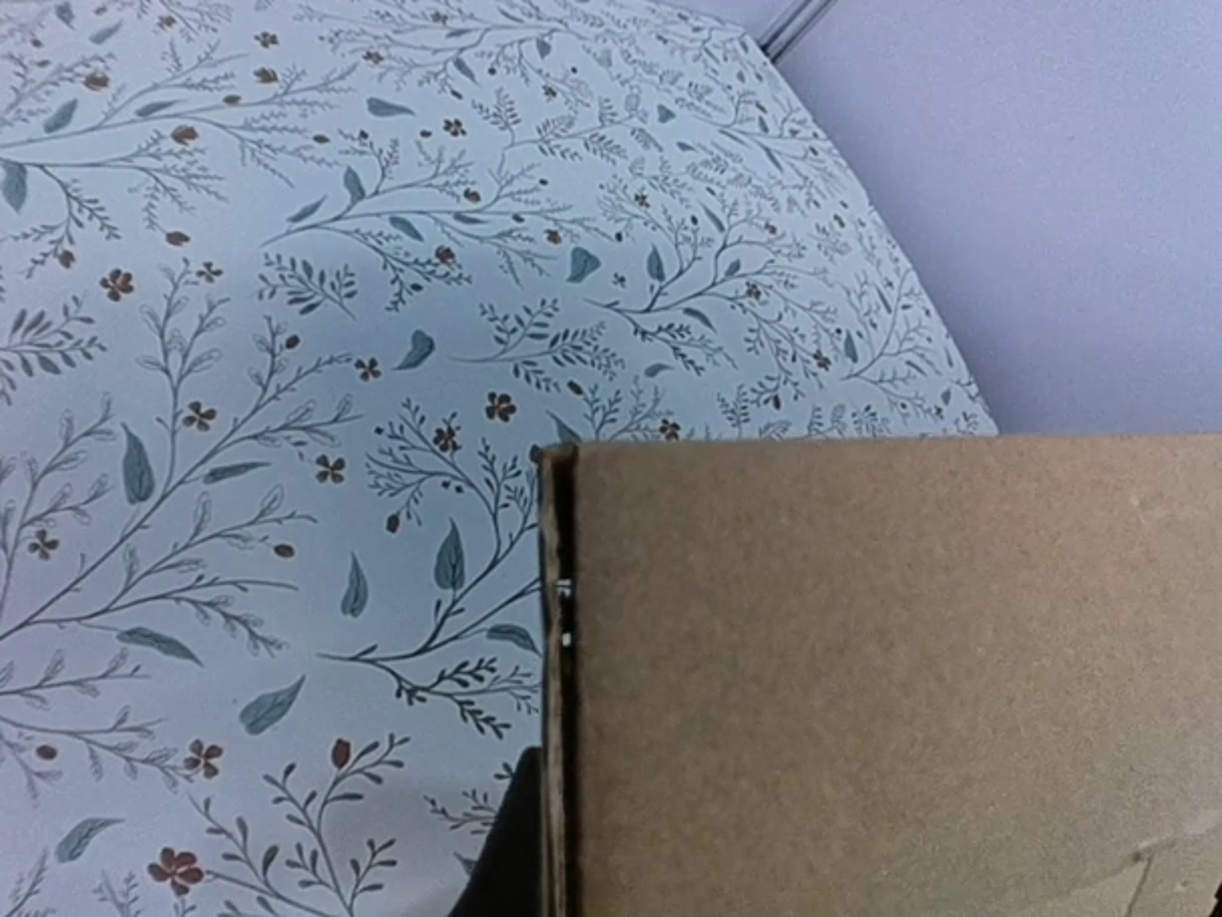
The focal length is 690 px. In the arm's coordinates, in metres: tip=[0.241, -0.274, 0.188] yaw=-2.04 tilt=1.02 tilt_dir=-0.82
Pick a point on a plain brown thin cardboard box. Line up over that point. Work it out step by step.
Plain brown thin cardboard box: pixel (867, 676)
Going straight down, the gripper lands at: (574, 779)
Gap right in the image ≈ -0.001 m
Gap up in the image ≈ 0.008 m
Image right, in the arm's axes = (cos(yaw), sin(yaw)) = (cos(-2.04), sin(-2.04)) = (-0.452, -0.892)
Image up, in the arm's axes = (-sin(yaw), cos(yaw)) = (0.892, -0.452)
Move = gap right × image right + gap up × image up = -0.001 × (-0.452, -0.892) + 0.008 × (0.892, -0.452) = (0.008, -0.003) m
Target = tip + move = (0.241, -0.274) + (0.008, -0.003) = (0.249, -0.277) m
Length of the move = √(0.008² + (-0.003)²) = 0.009 m
Lined up before the move (within 0.02 m)? 0.009 < 0.02, so yes
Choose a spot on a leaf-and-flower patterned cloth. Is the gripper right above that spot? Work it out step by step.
Leaf-and-flower patterned cloth: pixel (312, 234)
Going straight down, the gripper lands at: (574, 779)
Gap right in the image ≈ -0.053 m
Gap up in the image ≈ 0.246 m
Image right, in the arm's axes = (cos(yaw), sin(yaw)) = (cos(-2.04), sin(-2.04)) = (-0.452, -0.892)
Image up, in the arm's axes = (-sin(yaw), cos(yaw)) = (0.892, -0.452)
Move = gap right × image right + gap up × image up = -0.053 × (-0.452, -0.892) + 0.246 × (0.892, -0.452) = (0.243, -0.064) m
Target = tip + move = (0.241, -0.274) + (0.243, -0.064) = (0.484, -0.338) m
Length of the move = √(0.243² + (-0.064)²) = 0.251 m
Lined up (within 0.02 m)? 0.251 ≥ 0.02, so no
